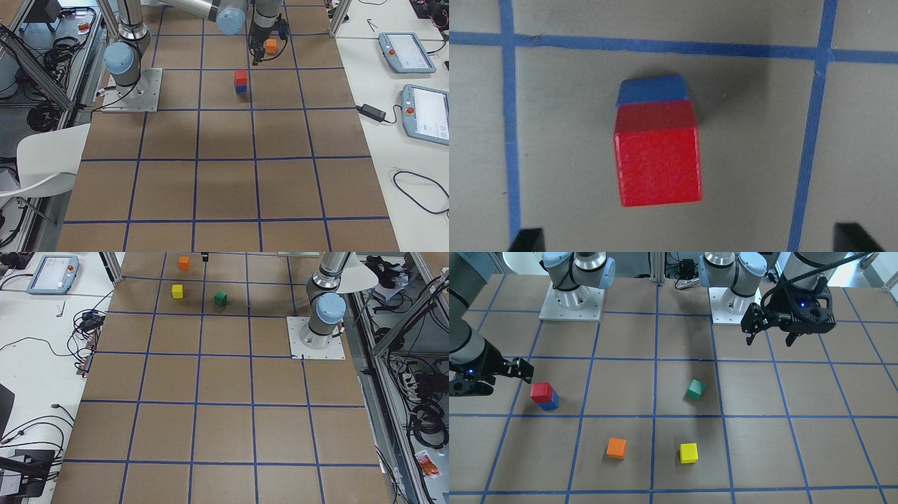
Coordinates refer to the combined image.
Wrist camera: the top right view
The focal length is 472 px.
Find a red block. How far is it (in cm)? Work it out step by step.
Position in the image: (659, 165)
Endpoints: (652, 101), (662, 204)
Size in the image = √((662 - 652)² + (204 - 101)²) = 103 px
True size ≈ 6.4 cm
Distance from the camera = focal length · true size / size in the image = 472 · 6.4 / 103 = 29.3 cm
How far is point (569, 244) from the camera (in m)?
0.404
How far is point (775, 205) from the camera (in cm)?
39.4
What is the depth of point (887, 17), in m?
0.351
